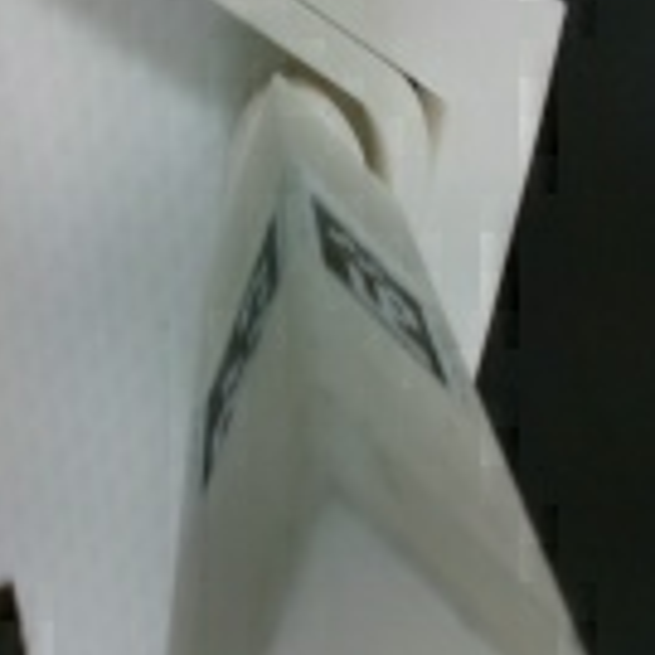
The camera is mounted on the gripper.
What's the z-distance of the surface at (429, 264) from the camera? 0.176m
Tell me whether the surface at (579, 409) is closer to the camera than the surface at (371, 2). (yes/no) no
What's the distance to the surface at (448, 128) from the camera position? 0.172m
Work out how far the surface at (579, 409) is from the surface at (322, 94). 0.094m
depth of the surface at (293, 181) 0.104m
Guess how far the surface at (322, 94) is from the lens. 0.171m
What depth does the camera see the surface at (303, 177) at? 0.109m
